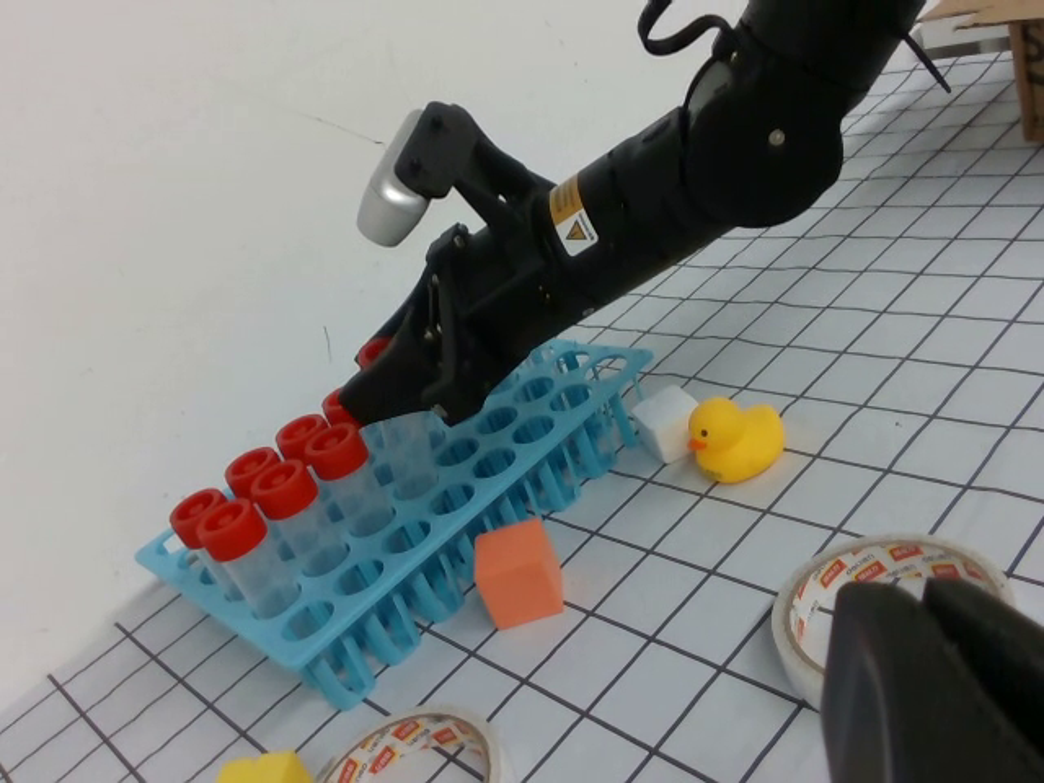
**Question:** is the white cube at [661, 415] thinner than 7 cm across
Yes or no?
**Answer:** yes

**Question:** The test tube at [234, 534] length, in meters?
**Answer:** 0.059 m

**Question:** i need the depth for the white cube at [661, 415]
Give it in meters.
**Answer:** 0.558 m

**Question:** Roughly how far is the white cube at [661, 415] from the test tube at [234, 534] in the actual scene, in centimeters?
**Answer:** 23.9 cm

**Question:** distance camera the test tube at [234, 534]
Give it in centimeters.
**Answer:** 45.9 cm

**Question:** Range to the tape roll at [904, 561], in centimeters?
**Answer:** 41.7 cm

